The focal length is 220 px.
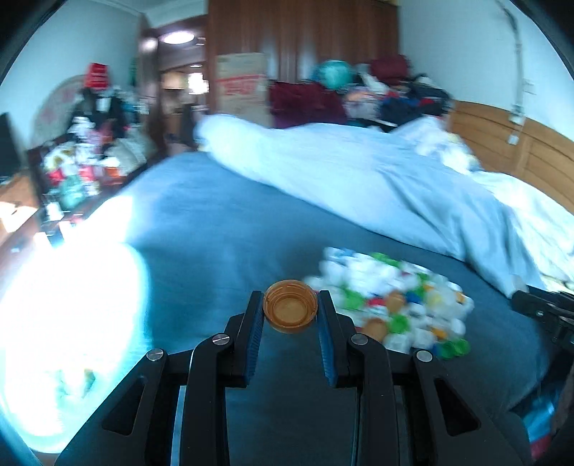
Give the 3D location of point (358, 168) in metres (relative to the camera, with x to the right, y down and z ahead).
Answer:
(0.254, -0.261, 0.719)

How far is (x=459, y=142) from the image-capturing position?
920 mm

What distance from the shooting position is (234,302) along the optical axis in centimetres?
33.7

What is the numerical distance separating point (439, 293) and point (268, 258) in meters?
0.325

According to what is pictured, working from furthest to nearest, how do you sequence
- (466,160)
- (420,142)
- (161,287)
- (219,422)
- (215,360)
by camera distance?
(420,142), (466,160), (161,287), (215,360), (219,422)

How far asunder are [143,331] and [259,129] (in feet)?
3.151

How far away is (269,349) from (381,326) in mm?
163

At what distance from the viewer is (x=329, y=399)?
0.212 m

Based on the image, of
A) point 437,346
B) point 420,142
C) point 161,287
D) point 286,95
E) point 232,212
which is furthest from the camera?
point 286,95

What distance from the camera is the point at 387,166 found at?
71.1 centimetres

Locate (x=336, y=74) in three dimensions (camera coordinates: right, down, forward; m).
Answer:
(0.400, -1.340, 1.345)

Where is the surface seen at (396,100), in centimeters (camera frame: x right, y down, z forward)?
(78.6, -101.6, 119.0)

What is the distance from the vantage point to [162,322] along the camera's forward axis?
28.7cm

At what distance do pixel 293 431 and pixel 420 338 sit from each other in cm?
21.8

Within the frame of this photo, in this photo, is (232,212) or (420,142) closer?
(232,212)

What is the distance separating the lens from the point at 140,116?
1.477 meters

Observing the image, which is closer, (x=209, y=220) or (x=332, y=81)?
(x=209, y=220)

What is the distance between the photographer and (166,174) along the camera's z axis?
85.3cm

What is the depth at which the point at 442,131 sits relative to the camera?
0.998m

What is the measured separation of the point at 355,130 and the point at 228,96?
999mm

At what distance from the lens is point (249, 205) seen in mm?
619

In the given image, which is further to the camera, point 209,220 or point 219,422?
point 209,220

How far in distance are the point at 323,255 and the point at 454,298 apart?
0.904 ft
